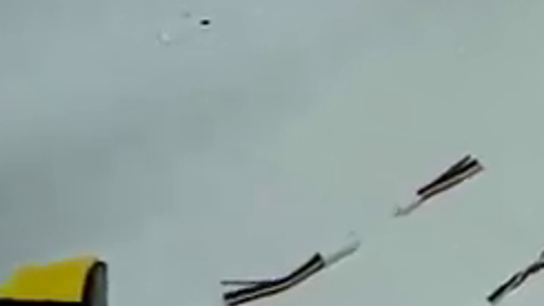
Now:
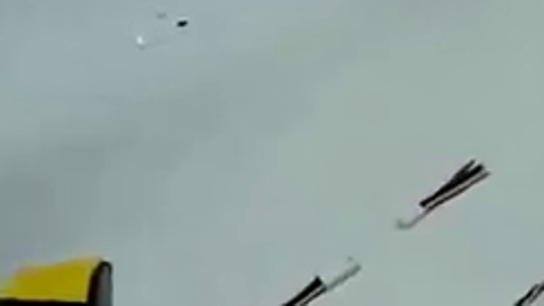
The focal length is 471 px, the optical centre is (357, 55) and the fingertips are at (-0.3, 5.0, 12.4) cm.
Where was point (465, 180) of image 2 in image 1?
[460, 173]
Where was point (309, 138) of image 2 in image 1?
[318, 130]
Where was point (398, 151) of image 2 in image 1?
[400, 144]
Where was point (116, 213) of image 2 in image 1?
[130, 196]
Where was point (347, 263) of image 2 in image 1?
[348, 238]
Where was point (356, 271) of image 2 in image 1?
[355, 248]
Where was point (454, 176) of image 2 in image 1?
[449, 168]
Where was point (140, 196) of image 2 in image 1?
[155, 180]
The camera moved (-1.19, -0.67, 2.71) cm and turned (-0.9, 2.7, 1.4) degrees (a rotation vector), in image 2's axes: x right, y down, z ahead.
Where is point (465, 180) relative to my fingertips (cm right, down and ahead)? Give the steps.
In image 1: (460, 173)
Lens distortion: small
Without the rotation = (460, 173) rotated by (0.9, -2.7, -1.4) degrees = (439, 162)
Shift in x = 439 - 465 = -26 px
Pixels from centre = 439 - 357 = 82 px
Depth = (focal length × move right - pixels from centre × move ahead) / shift = (471 × (-1.19) - 82 × 2.71) / (-26) = (-560.49 - 222.22) / (-26) = -782.71 / (-26) = 30.1 cm
Right of the camera ≈ 7.2 cm
Down from the camera ≈ 8.4 cm
Offset = (right, down, depth) - fingertips = (7.2, 8.4, 30.1) - (-0.3, 5.0, 12.4) = (7.5, 3.4, 17.7) cm
Would the fingertips close on that exact spot? no
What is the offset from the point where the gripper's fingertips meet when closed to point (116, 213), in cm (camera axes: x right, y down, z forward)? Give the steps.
In image 1: (130, 196)
Lens distortion: too large to triangulate
Depth by eye ≈ 27.5 cm
Right of the camera ≈ -16.3 cm
Down from the camera ≈ 10.8 cm
Offset = (right, down, depth) - fingertips = (-16.3, 10.8, 27.5) - (-0.3, 5.0, 12.4) = (-16.0, 5.8, 15.1) cm
Would the fingertips close on that exact spot? no
